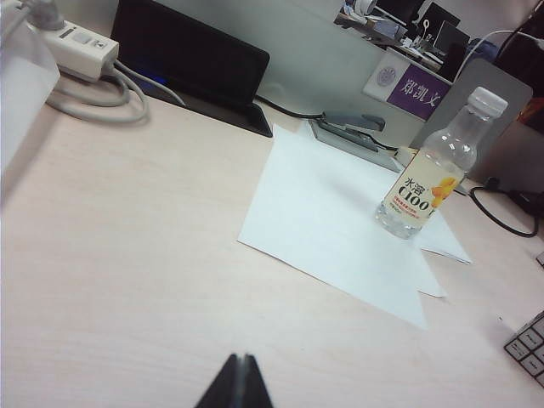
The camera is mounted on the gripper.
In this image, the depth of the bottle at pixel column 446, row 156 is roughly 0.459m.
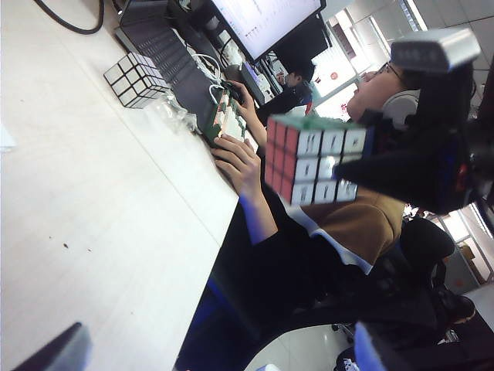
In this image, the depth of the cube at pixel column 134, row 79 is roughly 0.512m.
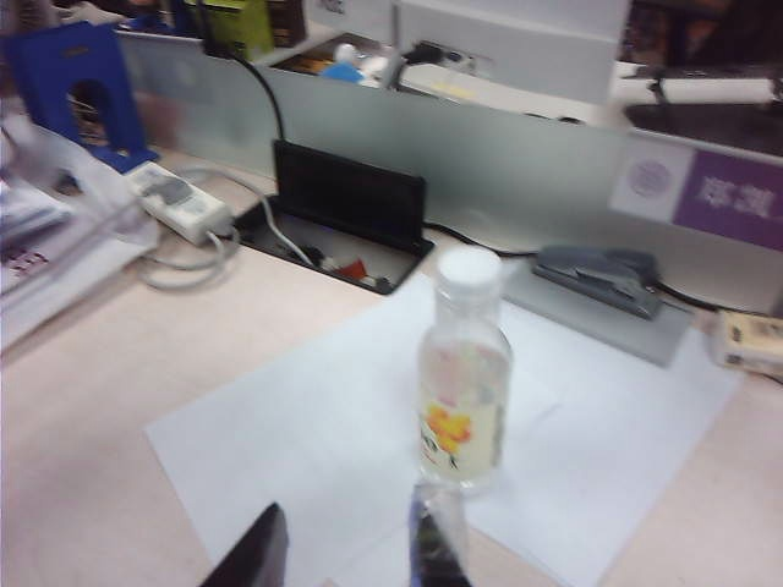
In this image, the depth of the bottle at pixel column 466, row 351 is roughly 0.343m.
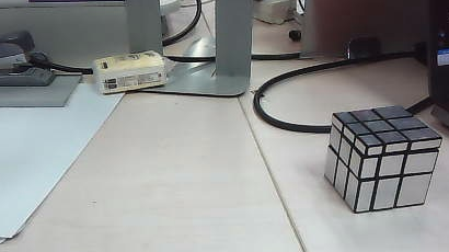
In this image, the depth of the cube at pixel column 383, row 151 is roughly 0.341m.
